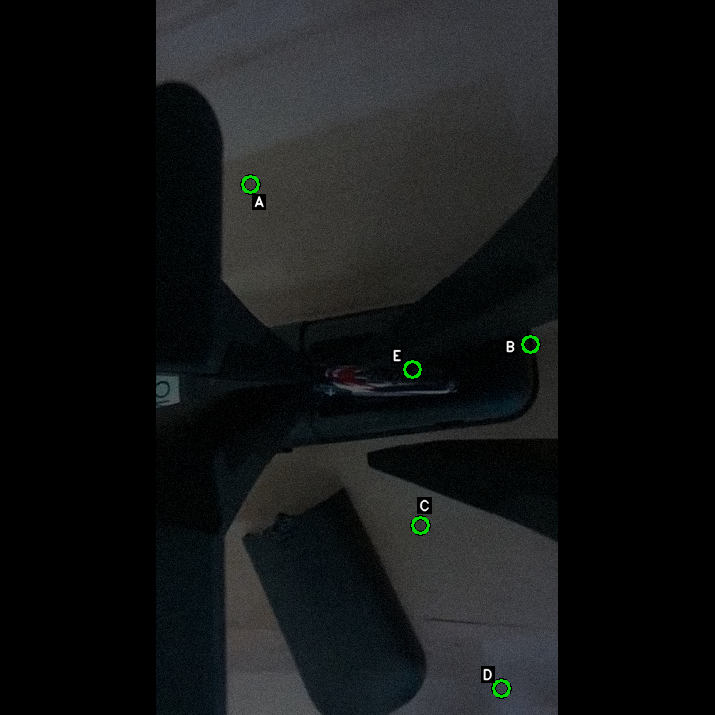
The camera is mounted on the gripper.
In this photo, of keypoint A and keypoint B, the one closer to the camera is keypoint B.
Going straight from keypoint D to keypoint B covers 11 cm.
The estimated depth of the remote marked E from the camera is 10 cm.
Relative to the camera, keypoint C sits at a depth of 12 cm.
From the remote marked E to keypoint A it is 9 cm.
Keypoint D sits 11 cm from the camera.
